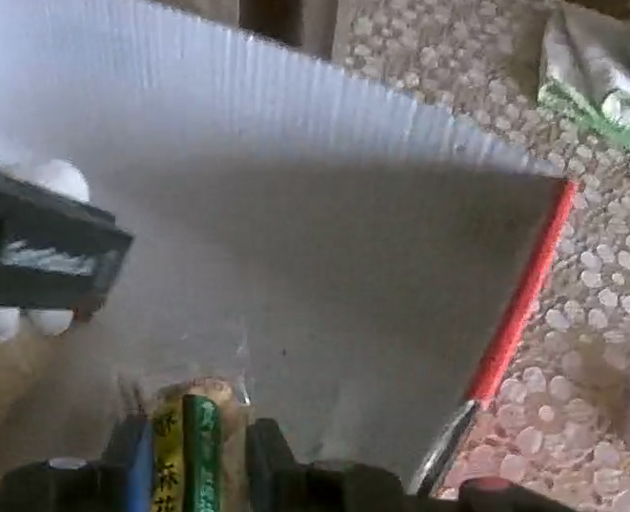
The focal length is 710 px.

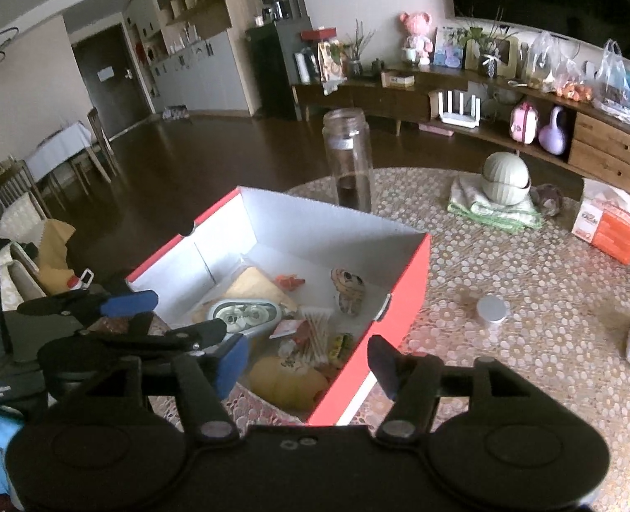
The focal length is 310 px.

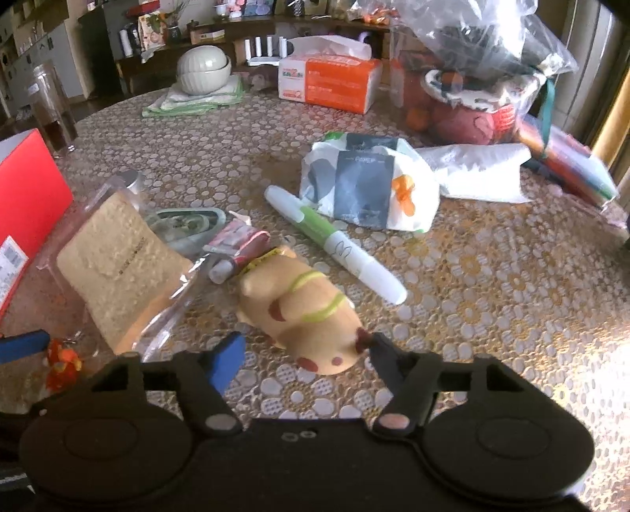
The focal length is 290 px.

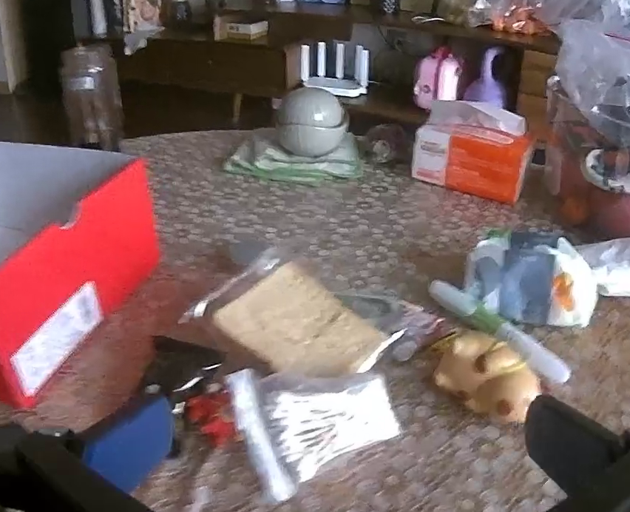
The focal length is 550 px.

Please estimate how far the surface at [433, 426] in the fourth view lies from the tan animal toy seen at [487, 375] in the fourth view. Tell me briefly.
Around 0.051 meters.
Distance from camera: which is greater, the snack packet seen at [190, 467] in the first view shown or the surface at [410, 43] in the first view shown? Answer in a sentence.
That would be the surface at [410, 43] in the first view shown.
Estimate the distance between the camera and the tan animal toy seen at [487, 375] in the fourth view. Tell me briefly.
Looks like 0.338 meters.
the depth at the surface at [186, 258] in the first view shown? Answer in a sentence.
It's roughly 0.305 meters from the lens.
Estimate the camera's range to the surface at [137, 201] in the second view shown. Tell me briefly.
Roughly 2.069 meters from the viewpoint.
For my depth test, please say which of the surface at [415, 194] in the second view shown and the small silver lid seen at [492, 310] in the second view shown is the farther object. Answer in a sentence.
The surface at [415, 194] in the second view shown is the farther one.
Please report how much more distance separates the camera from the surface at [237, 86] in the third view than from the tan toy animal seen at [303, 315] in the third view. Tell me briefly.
Looks like 0.264 meters.
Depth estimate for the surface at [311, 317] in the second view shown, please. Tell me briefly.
0.346 meters, roughly.
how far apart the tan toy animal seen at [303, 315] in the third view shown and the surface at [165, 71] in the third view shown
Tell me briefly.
Approximately 2.273 meters.
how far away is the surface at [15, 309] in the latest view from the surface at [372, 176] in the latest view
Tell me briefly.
Somewhere around 0.457 meters.
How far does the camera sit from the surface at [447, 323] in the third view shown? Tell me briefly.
Looks like 0.188 meters.
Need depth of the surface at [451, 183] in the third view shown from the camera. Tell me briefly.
Close to 0.269 meters.
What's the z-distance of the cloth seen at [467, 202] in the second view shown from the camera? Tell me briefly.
Somewhere near 0.476 meters.
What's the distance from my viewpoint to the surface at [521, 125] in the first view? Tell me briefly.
0.399 meters.
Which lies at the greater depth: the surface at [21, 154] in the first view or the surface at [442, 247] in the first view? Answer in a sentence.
The surface at [21, 154] in the first view is more distant.
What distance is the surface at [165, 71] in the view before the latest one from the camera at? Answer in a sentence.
I'd say 1.572 meters.
